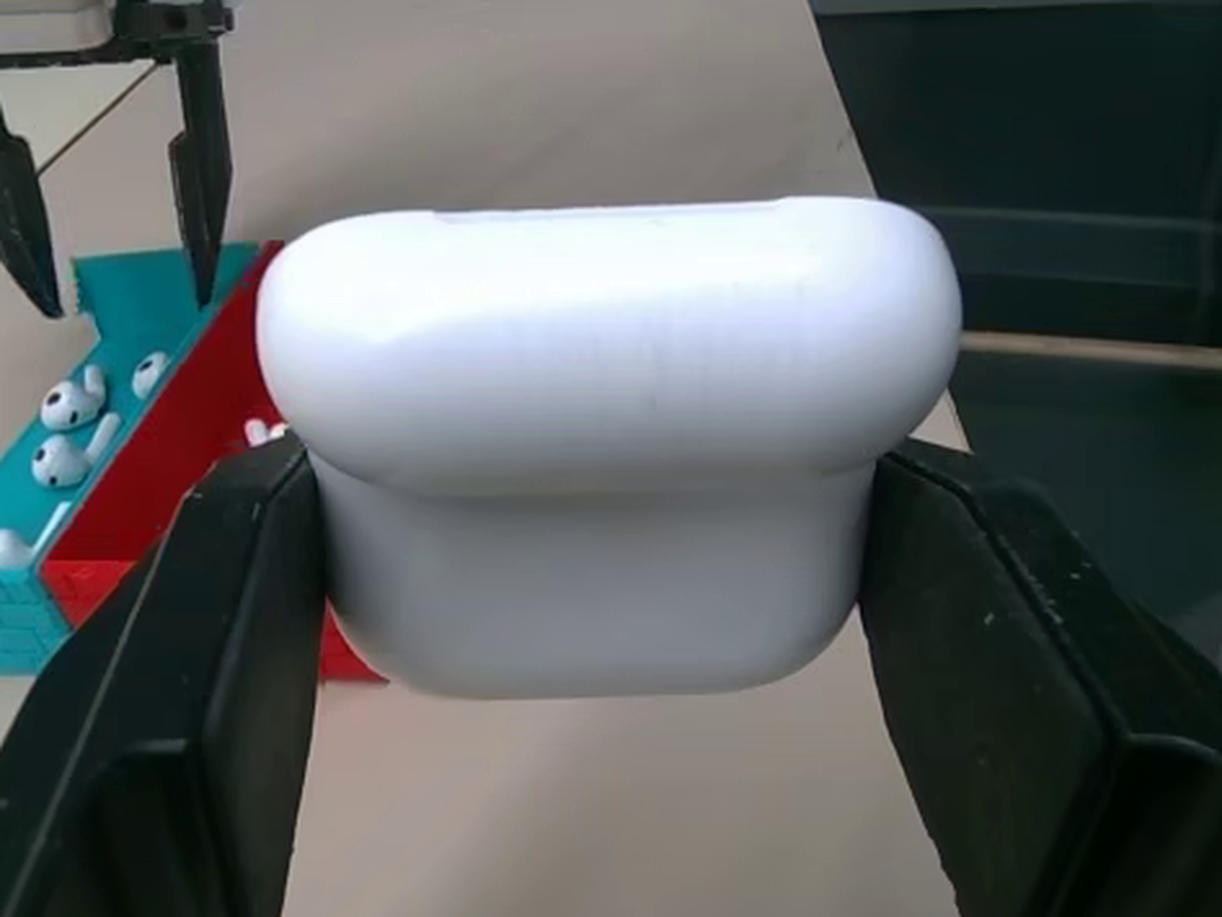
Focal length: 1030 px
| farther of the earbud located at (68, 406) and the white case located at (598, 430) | the earbud |
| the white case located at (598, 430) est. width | 4.4 centimeters |
